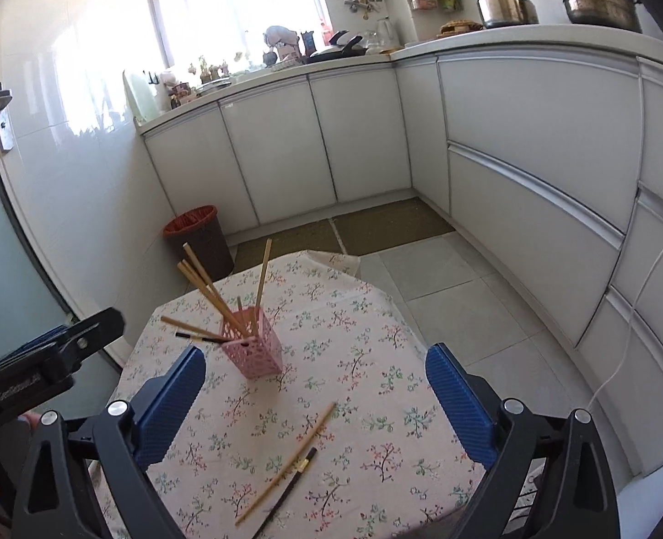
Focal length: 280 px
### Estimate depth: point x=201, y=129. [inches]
Approx. 41.7 in.

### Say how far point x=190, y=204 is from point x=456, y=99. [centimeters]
Approx. 124.5 cm.

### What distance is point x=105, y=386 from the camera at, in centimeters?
Approx. 45.3 cm.

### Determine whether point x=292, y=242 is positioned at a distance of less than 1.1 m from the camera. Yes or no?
No.

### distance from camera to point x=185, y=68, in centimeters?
Approx. 127.7 cm.

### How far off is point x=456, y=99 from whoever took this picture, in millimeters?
Approx. 732 mm.

